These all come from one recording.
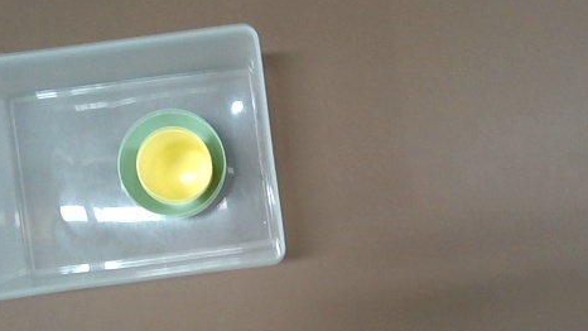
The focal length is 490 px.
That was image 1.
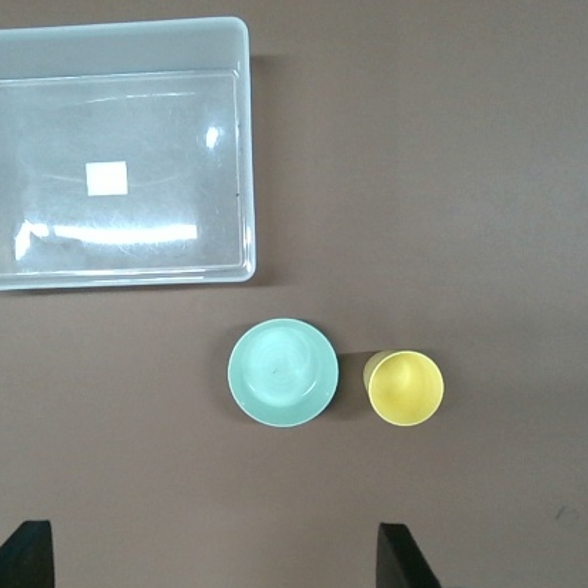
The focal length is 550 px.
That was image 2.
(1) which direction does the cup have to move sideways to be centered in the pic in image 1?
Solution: Right
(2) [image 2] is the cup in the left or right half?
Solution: Right
